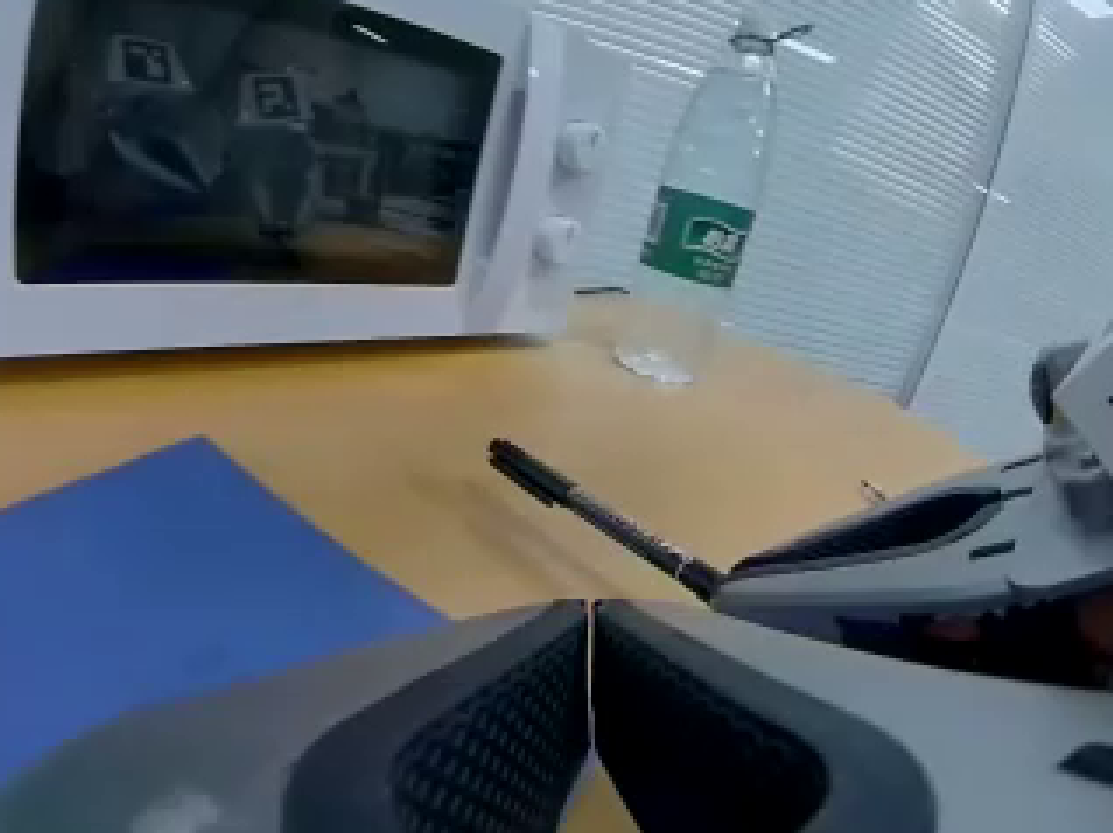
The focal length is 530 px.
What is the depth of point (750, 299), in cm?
98.7
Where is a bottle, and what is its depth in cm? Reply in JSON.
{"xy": [719, 162], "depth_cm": 40.5}
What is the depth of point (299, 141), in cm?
26.3
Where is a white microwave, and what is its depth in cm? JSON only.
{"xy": [211, 124], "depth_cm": 22.8}
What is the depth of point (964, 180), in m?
0.981
